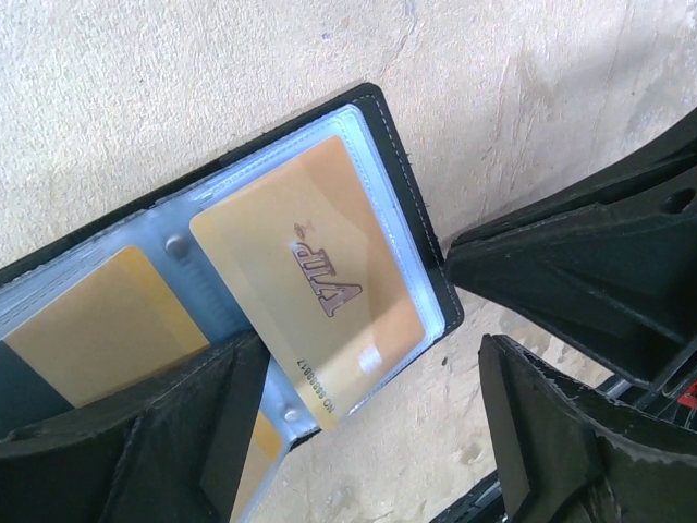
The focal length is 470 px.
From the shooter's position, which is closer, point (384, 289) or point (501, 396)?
point (501, 396)

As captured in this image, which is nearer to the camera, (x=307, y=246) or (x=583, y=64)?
(x=307, y=246)

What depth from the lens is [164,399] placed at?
0.300 feet

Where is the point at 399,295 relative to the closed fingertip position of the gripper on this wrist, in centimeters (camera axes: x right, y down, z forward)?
(1.2, -1.3, 2.6)

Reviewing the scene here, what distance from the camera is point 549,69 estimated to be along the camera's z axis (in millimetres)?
193

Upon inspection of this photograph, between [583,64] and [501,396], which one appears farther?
[583,64]

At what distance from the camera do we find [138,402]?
0.296 ft

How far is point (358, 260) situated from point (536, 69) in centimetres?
11.4

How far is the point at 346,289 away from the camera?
160mm

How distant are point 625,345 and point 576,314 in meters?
0.019

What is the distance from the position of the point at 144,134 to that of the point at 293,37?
52 mm

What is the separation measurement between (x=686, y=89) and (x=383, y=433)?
248 millimetres

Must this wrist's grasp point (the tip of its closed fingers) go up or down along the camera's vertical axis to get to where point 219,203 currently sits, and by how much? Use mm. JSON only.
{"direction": "up", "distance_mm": 42}

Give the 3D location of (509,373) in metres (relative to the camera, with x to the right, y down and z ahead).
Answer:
(0.039, 0.027, 0.111)

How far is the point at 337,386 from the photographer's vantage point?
6.42 inches

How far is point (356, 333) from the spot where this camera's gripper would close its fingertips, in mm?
18

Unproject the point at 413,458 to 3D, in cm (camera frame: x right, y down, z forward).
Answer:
(3.1, 9.2, 21.6)

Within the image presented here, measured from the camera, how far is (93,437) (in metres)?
0.070

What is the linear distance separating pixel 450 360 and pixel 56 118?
0.549 feet

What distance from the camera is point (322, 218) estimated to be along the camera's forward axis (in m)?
0.151

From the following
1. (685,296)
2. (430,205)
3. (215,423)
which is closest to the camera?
(215,423)

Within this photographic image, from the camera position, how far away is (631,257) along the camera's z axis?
13.4 centimetres

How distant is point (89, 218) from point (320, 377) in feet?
0.271

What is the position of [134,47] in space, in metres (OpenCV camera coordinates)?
(-0.054, -0.055, 0.126)

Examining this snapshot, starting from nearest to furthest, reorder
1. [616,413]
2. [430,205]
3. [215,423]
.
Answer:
[616,413] → [215,423] → [430,205]

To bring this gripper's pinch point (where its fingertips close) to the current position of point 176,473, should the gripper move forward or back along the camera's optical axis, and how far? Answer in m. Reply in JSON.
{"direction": "back", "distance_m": 0.057}

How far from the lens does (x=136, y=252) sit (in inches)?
5.00
